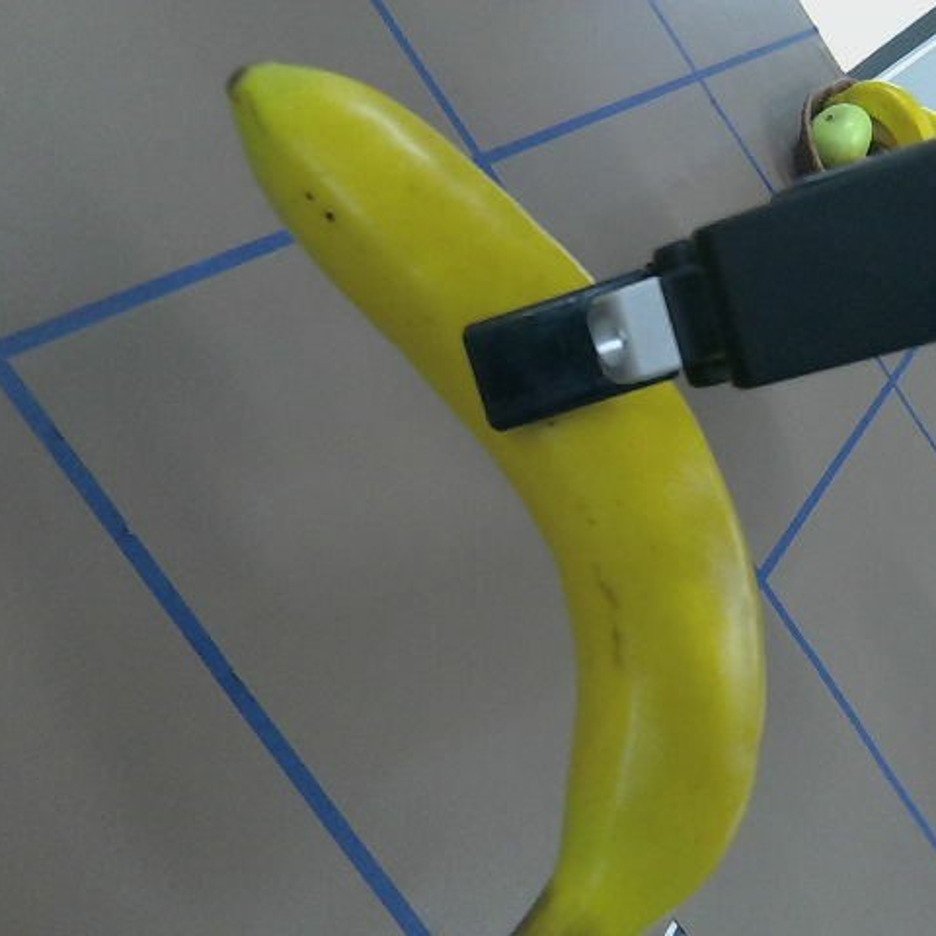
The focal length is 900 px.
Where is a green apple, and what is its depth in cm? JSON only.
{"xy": [841, 127], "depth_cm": 101.6}
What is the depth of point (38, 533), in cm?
40.3
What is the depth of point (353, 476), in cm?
51.8
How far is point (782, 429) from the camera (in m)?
0.828
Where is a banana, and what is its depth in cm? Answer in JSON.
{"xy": [433, 252], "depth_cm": 18.8}
